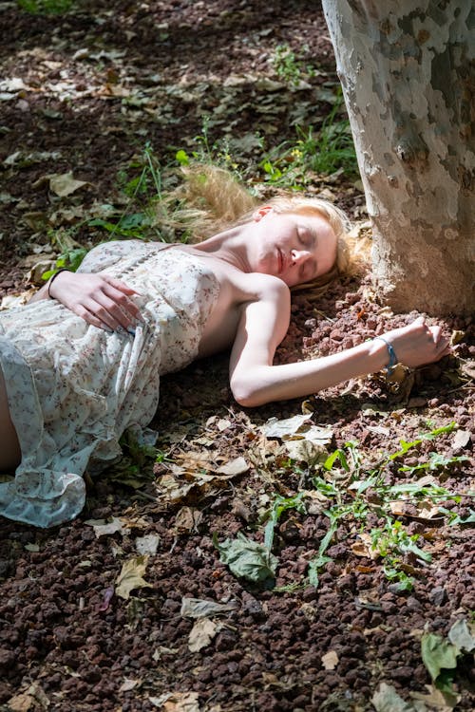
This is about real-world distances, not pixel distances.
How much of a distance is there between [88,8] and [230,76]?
6.93 feet

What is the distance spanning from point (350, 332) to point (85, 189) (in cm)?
234

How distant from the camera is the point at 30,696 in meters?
2.53

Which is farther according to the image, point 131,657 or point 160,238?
point 160,238

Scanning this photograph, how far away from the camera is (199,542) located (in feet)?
10.2

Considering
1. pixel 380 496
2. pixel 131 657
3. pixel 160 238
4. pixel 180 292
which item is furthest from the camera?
pixel 160 238

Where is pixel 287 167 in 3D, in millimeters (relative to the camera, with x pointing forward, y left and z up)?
(5559, -328, 1240)

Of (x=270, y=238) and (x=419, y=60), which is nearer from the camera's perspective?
(x=419, y=60)

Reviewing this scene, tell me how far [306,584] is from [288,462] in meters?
0.62

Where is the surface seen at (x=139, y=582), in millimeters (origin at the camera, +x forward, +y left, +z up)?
(2902, 338, -778)

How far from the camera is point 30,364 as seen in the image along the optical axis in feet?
11.0

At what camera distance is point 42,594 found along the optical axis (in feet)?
9.43

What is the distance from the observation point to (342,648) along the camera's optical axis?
2.60 metres

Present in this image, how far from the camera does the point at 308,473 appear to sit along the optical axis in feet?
10.9

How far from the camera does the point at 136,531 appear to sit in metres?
3.16

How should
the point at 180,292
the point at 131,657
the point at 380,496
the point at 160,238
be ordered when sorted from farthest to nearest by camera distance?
the point at 160,238
the point at 180,292
the point at 380,496
the point at 131,657

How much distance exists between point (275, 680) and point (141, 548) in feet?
2.50

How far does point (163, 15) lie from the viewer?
7695mm

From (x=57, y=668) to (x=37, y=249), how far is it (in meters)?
3.04

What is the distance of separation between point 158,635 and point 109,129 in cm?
434

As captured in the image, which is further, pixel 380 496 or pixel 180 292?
pixel 180 292

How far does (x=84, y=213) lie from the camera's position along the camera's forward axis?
5359 mm

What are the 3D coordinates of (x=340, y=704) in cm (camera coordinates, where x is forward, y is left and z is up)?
(243, -30, -101)
